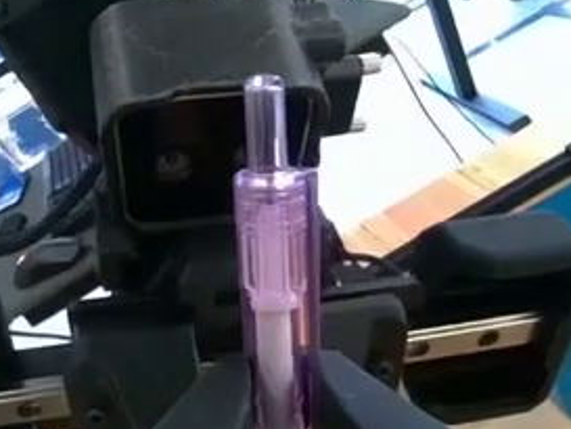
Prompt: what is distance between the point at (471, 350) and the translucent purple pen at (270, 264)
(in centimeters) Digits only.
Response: 10.6

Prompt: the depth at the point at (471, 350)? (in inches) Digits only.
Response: 7.5

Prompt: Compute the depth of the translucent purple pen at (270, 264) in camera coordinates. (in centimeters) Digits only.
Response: 10.4

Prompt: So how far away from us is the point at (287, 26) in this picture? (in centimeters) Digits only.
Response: 16.2

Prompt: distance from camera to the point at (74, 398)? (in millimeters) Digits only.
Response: 154

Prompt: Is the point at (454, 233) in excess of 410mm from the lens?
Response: No

